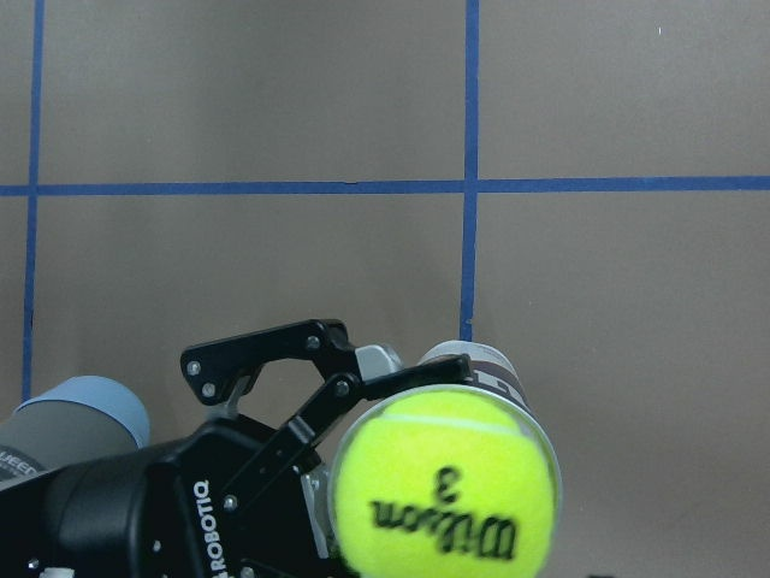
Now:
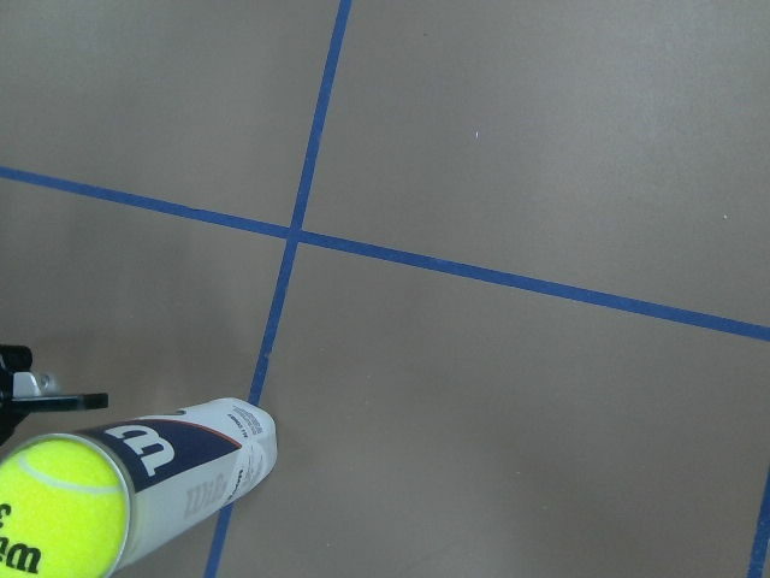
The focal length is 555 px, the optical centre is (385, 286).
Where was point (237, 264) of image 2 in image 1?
[414, 231]
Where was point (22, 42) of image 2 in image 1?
[125, 49]
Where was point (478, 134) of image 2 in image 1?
[661, 29]
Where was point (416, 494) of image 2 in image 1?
[672, 436]
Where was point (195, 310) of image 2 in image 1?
[378, 289]
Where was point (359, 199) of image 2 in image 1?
[537, 132]
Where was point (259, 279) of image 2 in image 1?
[442, 243]
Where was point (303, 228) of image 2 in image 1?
[480, 177]
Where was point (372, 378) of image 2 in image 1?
[594, 322]
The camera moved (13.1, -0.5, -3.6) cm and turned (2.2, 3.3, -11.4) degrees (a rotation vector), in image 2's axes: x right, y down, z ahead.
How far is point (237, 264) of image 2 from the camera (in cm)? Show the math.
Same point in image 1: (414, 231)
Lens distortion: small
Without the rotation = (414, 231) rotated by (-2.2, -3.3, 11.4) degrees = (390, 256)
Parallax in x = 390 - 237 = 153 px
Pixels from centre = 390 - 385 = 5 px
Depth = (focal length * move right - pixels from centre * move ahead) / parallax = (555 * 13.1 - 5 * (-3.6)) / 153 = (7270.5 - (-18)) / 153 = 7288.5 / 153 = 47.6 cm
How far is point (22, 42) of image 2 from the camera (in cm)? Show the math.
Same point in image 1: (125, 49)
Lens distortion: small
Without the rotation = (125, 49) rotated by (-2.2, -3.3, 11.4) degrees = (141, 18)
Parallax in x = 141 - 22 = 119 px
Pixels from centre = 141 - 385 = -244 px
Depth = (focal length * move right - pixels from centre * move ahead) / parallax = (555 * 13.1 - (-244) * (-3.6)) / 119 = (7270.5 - 878.4) / 119 = 6392.1 / 119 = 53.7 cm
